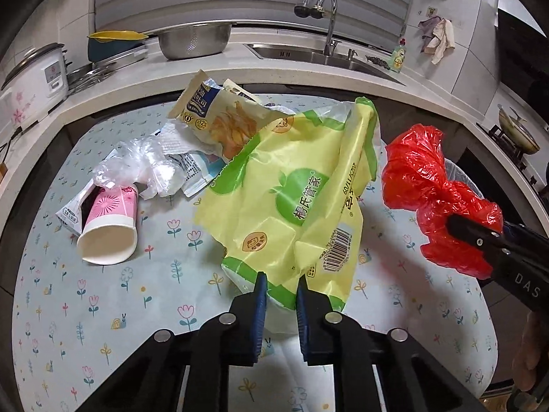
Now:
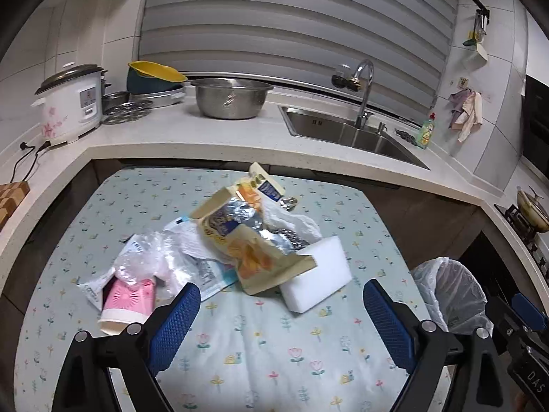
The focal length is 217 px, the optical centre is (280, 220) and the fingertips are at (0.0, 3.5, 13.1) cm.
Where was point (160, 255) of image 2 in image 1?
[140, 155]
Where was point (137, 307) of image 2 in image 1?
[118, 210]
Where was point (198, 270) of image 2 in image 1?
[181, 166]
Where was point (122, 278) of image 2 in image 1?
[101, 183]
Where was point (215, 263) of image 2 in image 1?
[198, 155]
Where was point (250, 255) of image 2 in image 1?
[234, 127]
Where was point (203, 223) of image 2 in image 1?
[182, 113]
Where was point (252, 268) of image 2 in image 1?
[238, 140]
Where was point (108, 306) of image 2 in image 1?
[88, 220]
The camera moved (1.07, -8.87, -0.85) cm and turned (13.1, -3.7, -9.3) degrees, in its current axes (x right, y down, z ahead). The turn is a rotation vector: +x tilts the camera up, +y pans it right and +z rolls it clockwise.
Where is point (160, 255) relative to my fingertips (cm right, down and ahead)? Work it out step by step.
Match in image 1: (140, 155)
Lens distortion: too large to triangulate
Estimated depth ≈ 22.8 cm
Right of the camera ≈ -14.3 cm
Down from the camera ≈ 4.1 cm
From the fingertips = (right, down, depth) - fingertips = (-14.3, 4.1, 22.8) - (0.0, 3.5, 13.1) = (-14.3, 0.6, 9.7) cm
If I closed now, would that point be between the fingertips? no
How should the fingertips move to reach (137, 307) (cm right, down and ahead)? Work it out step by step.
Match in image 1: (118, 210)
Lens distortion: too large to triangulate
Estimated depth ≈ 18.2 cm
Right of the camera ≈ -15.3 cm
Down from the camera ≈ 9.3 cm
From the fingertips = (right, down, depth) - fingertips = (-15.3, 9.3, 18.2) - (0.0, 3.5, 13.1) = (-15.3, 5.8, 5.1) cm
If I closed now, would that point be between the fingertips? no
